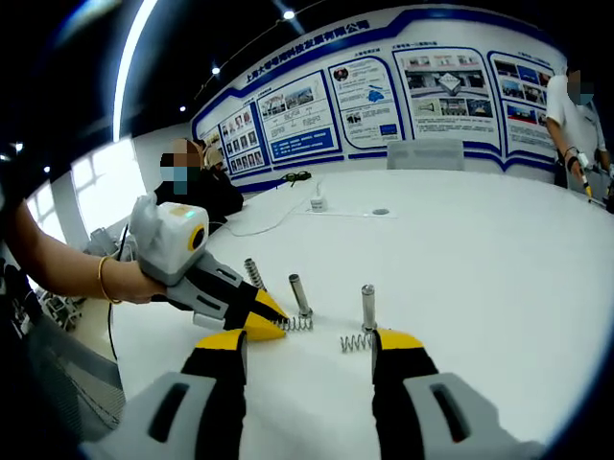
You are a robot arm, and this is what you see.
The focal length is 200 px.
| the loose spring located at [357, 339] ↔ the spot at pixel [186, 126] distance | 539.6 centimetres |
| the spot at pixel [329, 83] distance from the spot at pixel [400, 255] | 235.1 centimetres |
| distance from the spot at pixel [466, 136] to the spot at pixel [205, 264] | 219.5 centimetres |
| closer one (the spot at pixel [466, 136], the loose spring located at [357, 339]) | The loose spring located at [357, 339] |
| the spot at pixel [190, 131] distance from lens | 377.8 centimetres |
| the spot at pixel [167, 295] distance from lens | 15.1 centimetres |
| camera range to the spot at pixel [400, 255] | 29.4 centimetres |
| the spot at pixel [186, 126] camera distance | 365.5 centimetres |
